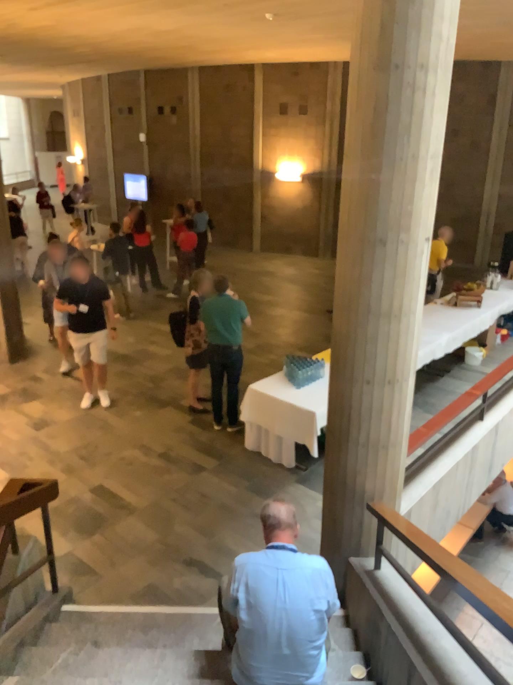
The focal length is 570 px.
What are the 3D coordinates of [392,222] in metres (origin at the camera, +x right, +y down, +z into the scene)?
(0.75, -0.61, 3.13)

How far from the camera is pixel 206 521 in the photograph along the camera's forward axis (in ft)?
16.4

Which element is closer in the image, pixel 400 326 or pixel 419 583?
pixel 419 583

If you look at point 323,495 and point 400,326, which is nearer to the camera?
point 400,326

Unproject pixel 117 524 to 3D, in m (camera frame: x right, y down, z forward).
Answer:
(-1.19, 1.63, 4.93)

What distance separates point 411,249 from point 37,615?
3.16 metres

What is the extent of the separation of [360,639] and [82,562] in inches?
88.1

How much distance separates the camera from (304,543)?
4652 mm

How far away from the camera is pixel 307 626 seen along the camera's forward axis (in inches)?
104

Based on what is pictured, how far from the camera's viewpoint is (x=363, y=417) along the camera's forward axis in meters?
3.53

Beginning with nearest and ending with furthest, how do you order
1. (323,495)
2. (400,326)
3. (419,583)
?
(419,583) → (400,326) → (323,495)

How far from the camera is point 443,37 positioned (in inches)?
116

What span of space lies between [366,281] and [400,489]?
205 cm

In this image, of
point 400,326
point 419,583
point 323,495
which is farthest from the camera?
point 323,495

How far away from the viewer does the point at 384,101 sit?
9.57 ft

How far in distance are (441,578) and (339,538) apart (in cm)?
150

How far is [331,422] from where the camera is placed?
11.9ft

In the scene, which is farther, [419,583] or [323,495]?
[323,495]

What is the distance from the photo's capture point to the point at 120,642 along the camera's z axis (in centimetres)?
337

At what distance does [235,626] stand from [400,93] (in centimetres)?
290

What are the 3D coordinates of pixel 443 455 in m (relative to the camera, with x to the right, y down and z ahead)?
(1.56, 0.99, 4.75)

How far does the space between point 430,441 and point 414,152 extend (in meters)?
2.57

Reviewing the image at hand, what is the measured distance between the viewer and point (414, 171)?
3082mm
